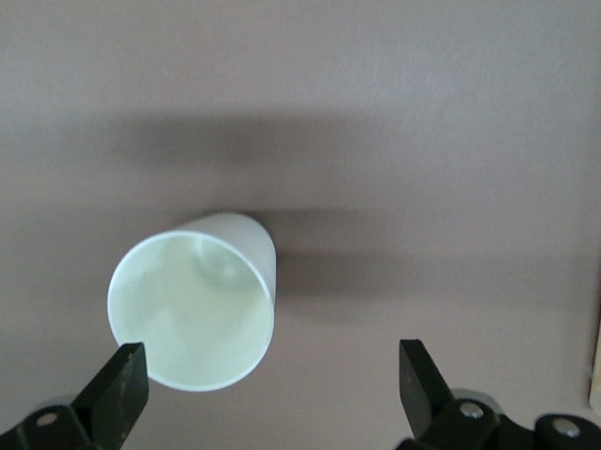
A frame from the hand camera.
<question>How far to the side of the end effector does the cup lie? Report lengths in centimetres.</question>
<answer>The lateral shift required before the jaws line up with the cup is 5.2 cm to the left.</answer>
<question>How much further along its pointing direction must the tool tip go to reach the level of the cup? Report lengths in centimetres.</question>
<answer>The forward distance from the fingertips along the tool axis to the cup is 9.1 cm.</answer>
